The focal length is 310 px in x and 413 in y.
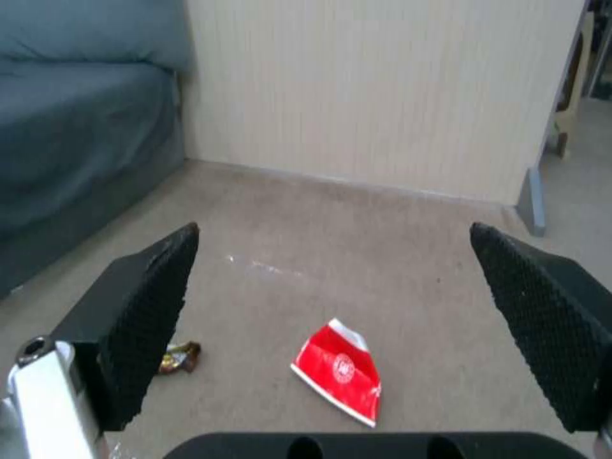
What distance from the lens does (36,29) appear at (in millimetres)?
968

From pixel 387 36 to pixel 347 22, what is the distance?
12.2 cm

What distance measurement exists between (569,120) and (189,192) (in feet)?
5.319

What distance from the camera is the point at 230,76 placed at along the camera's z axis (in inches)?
42.30

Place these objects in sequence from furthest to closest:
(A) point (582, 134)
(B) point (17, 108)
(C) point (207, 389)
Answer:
1. (A) point (582, 134)
2. (B) point (17, 108)
3. (C) point (207, 389)

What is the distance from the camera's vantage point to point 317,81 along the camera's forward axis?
100.1cm

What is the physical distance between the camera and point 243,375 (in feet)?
1.789

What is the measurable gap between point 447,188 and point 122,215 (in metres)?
1.034

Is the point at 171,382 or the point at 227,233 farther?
the point at 227,233

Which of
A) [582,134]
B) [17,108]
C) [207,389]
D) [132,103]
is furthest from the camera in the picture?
[582,134]

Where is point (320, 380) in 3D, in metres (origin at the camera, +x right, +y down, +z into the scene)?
(0.024, 0.194, 0.538)

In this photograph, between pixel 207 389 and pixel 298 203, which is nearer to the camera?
pixel 207 389

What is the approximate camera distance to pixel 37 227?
2.299 feet

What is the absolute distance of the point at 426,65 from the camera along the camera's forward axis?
896 millimetres

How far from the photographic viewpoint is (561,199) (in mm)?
1048

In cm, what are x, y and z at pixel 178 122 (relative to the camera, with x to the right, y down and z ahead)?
(-47.8, -30.5, 115.2)

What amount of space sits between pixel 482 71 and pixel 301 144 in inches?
22.77

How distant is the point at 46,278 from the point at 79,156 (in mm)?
232

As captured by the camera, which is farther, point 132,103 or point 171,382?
point 132,103

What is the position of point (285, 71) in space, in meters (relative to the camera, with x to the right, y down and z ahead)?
(-0.070, -0.392, 1.016)

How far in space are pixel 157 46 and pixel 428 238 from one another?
0.958m

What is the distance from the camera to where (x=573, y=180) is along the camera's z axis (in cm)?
116.8

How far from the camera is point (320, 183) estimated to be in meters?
1.105
